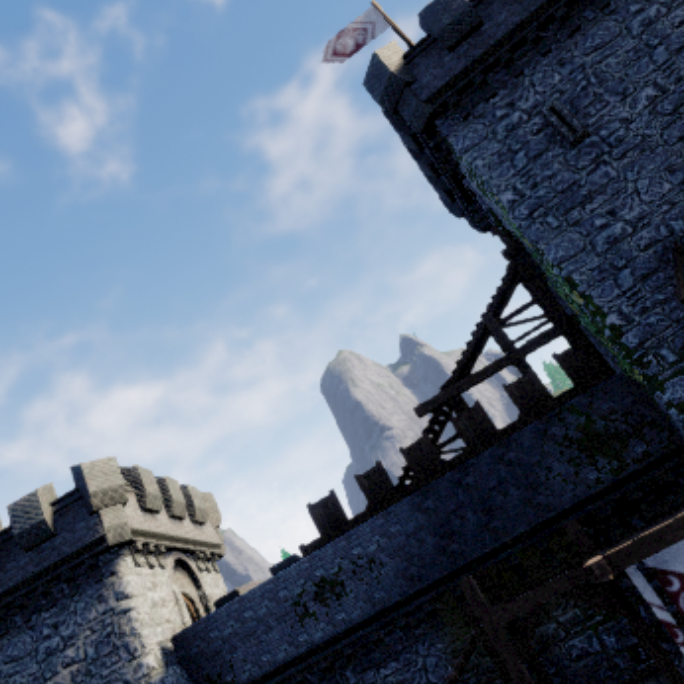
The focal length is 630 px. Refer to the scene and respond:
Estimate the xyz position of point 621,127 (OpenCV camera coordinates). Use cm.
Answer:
(805, -628, 1935)

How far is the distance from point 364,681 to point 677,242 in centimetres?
1603

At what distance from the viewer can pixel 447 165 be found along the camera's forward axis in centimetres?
2454

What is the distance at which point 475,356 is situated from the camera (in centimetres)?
2448

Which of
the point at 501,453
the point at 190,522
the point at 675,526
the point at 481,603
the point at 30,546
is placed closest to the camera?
the point at 675,526

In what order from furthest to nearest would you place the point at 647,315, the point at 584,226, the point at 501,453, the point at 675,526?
the point at 501,453 → the point at 584,226 → the point at 647,315 → the point at 675,526

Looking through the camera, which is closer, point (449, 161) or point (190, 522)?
point (449, 161)

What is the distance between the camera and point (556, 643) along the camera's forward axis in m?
19.0

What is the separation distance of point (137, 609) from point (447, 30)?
22286mm

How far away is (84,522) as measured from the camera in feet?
73.0

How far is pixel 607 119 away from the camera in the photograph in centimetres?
1955

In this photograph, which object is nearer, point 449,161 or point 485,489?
point 485,489

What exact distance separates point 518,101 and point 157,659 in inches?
860

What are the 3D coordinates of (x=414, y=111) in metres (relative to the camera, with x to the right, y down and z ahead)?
(2.33, -7.85, 21.83)

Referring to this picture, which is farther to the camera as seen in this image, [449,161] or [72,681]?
[449,161]

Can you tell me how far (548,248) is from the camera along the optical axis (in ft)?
63.9

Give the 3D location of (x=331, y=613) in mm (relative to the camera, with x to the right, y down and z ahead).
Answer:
(-471, 8864, 20763)

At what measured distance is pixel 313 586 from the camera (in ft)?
69.5

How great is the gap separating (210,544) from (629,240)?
73.2 feet

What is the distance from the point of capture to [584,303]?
18929mm

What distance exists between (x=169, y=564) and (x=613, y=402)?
697 inches

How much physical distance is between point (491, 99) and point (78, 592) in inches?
868

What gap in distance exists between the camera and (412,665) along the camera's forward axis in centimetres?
2008
